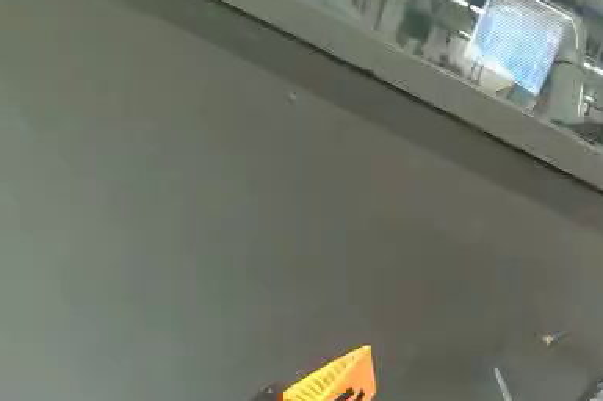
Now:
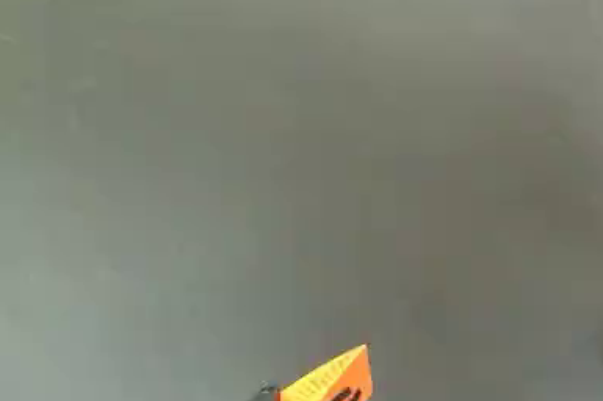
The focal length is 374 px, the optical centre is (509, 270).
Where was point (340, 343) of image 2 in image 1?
[312, 363]
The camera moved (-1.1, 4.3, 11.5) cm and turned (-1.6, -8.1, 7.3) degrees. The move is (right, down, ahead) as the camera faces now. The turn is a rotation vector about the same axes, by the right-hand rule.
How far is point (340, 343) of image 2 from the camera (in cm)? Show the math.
Same point in image 1: (312, 363)
Lens distortion: small
Corrected for the turn = (312, 363) rotated by (1.6, 8.1, -7.3) degrees = (388, 366)
Disparity in x = 388 - 340 = 48 px
Pixels from centre = 388 - 509 = -121 px
Depth = (focal length * move right - pixels from centre * move ahead) / disparity = (374 * (-1.1) - (-121) * 11.5) / 48 = (-411.4 - (-1391.5)) / 48 = 980.1 / 48 = 20.4 cm
